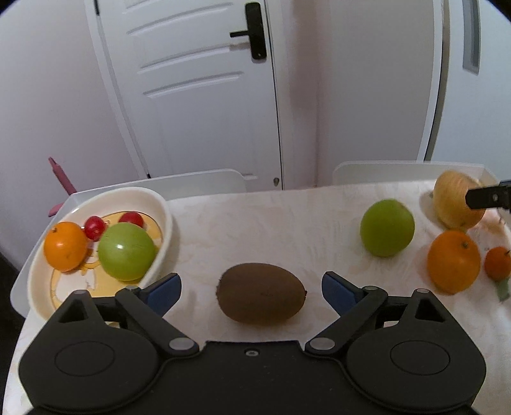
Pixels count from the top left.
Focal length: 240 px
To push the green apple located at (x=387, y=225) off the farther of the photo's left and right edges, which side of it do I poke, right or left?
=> right
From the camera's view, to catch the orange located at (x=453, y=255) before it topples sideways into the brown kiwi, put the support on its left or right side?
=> left
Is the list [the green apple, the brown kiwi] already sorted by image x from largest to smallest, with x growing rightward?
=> yes
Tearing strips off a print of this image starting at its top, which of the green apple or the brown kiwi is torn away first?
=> the green apple
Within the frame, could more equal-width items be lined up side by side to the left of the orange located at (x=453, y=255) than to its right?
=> yes
